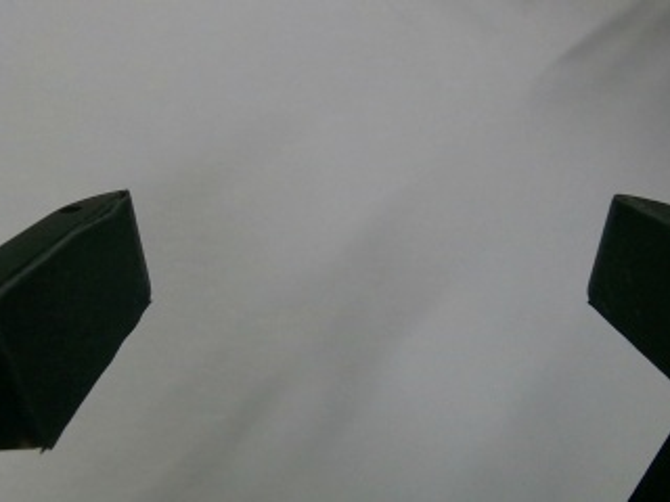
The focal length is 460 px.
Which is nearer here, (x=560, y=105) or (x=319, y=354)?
(x=319, y=354)

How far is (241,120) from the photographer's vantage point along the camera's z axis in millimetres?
220

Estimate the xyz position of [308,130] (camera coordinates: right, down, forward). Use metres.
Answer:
(-0.013, -0.058, 0.221)

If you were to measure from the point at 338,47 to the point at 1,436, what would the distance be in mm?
237

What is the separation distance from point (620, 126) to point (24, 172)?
29.4 cm

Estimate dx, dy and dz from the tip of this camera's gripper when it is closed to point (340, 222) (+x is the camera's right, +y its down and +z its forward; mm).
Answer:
(-4, -8, 91)

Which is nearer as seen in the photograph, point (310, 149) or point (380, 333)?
point (380, 333)

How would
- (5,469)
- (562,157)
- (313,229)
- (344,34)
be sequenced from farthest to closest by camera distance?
(344,34) → (562,157) → (313,229) → (5,469)

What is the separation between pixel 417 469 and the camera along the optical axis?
0.157 meters

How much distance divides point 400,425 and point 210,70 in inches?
7.54

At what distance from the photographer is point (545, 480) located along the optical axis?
159 millimetres

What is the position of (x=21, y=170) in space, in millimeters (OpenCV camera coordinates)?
(-134, -35, 196)

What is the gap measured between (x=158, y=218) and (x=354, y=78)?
124mm

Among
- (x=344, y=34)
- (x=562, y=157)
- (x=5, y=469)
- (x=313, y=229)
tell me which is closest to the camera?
(x=5, y=469)

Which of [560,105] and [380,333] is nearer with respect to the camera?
[380,333]

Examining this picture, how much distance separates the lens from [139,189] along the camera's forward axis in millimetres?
197

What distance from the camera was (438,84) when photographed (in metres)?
0.243

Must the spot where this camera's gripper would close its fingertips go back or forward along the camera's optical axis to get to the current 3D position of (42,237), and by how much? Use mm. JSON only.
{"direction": "back", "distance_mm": 38}

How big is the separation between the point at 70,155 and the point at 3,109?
42 mm

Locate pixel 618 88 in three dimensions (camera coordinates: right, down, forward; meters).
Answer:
(0.162, -0.093, 0.255)

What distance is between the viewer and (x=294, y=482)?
0.152 m

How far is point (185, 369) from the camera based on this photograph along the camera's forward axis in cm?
16.5

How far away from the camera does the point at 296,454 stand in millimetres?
156

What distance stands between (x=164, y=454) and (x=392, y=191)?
0.139 meters

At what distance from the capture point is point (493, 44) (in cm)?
26.2

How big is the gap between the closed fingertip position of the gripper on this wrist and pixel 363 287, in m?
0.081

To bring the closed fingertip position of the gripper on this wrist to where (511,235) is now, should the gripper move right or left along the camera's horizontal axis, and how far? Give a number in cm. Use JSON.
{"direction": "right", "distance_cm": 7.4}
